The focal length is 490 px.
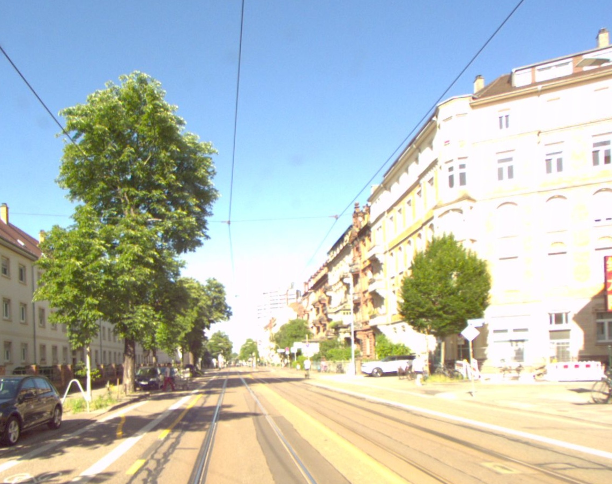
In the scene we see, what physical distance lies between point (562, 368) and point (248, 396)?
60.3 feet

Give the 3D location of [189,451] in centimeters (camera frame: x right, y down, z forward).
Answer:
(-217, 387, 845)

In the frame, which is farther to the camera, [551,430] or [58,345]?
[58,345]

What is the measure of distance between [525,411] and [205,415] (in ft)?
31.0

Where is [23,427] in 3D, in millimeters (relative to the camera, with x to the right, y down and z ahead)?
(-6066, 3828, 9004)

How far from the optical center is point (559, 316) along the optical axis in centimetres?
4149

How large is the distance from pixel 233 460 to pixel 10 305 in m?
30.4

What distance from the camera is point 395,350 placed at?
4212cm

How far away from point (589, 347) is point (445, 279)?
11783mm

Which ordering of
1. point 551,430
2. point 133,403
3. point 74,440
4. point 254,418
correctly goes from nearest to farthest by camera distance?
point 74,440 → point 551,430 → point 254,418 → point 133,403

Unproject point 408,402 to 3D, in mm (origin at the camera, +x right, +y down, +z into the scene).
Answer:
(3818, 6061, 18826)

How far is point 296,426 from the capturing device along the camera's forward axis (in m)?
11.8

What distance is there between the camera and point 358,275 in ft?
216

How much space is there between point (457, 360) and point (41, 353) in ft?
103

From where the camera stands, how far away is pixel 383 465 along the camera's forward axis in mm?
7548

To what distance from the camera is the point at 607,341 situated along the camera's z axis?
36.4m

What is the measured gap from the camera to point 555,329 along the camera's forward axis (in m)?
37.1

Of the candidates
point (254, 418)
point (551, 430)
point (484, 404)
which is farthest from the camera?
point (484, 404)

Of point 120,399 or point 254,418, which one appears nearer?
point 254,418

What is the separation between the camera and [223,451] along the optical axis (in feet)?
28.3

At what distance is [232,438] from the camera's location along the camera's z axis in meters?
10.1

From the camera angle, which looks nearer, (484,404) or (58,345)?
(484,404)

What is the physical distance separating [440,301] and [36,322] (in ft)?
95.6
